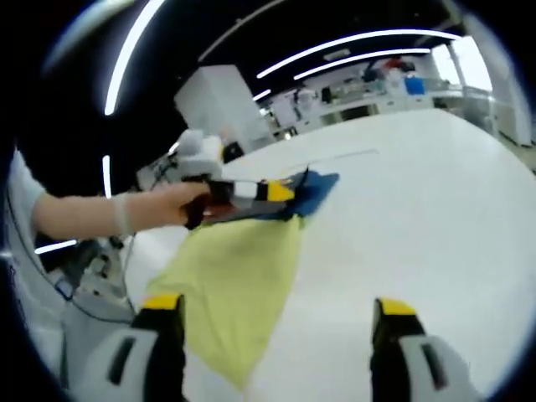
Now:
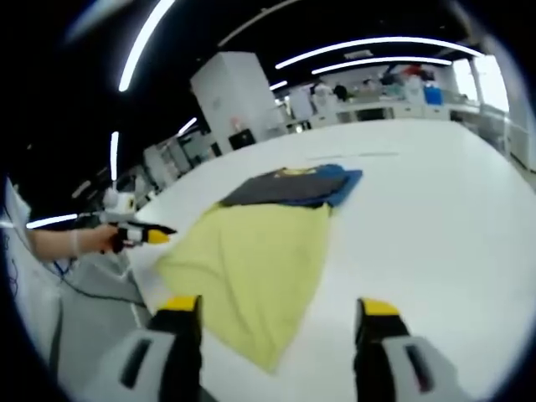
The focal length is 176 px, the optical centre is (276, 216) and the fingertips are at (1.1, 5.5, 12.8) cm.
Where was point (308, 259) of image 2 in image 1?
[278, 273]
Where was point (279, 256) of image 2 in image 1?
[250, 273]
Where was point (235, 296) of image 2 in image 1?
[211, 314]
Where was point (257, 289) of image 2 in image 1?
[230, 307]
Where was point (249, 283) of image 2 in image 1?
[224, 301]
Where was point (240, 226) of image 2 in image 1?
[219, 245]
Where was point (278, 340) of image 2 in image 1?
[249, 355]
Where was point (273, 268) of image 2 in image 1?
[245, 285]
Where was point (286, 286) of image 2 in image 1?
[256, 303]
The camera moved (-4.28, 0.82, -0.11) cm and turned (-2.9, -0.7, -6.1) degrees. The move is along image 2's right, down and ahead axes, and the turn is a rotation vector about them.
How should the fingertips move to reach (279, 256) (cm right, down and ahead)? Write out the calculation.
Match in image 1: (250, 273)
Lens distortion: small
Corrected for the turn = (250, 273) rotated by (2.9, 0.7, 6.1) degrees = (247, 260)
Disparity in x = 247 − 279 = -32 px
Pixels from centre = 247 − 276 = -29 px
Depth = (focal length × move right − pixels from centre × move ahead) ÷ disparity = (176 × (-4.28) − (-29) × (-0.11)) ÷ (-32) = (-753.28 − 3.19) ÷ (-32) = -756.47 ÷ (-32) = 23.6 cm
Right of the camera = (x − centre x) × depth ÷ focal length = (279 − 276) × 23.6 ÷ 176 = 0.4 cm
Down from the camera = (y − centre y) × depth ÷ focal length = (256 − 216) × 23.6 ÷ 176 = 5.4 cm
Offset = (right, down, depth) − fingertips = (0.4, 5.4, 23.6) − (1.1, 5.5, 12.8) = (-0.7, -0.1, 10.8) cm
Is that point where the fingertips would close? no
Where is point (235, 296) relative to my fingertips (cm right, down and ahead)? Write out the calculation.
Match in image 1: (211, 314)
Lens distortion: too large to triangulate
Estimated depth ≈ 19.8 cm
Right of the camera ≈ -5.0 cm
Down from the camera ≈ 9.9 cm
Offset = (right, down, depth) − fingertips = (-5.0, 9.9, 19.8) − (1.1, 5.5, 12.8) = (-6.1, 4.4, 7.0) cm
Is that point where the fingertips would close? no
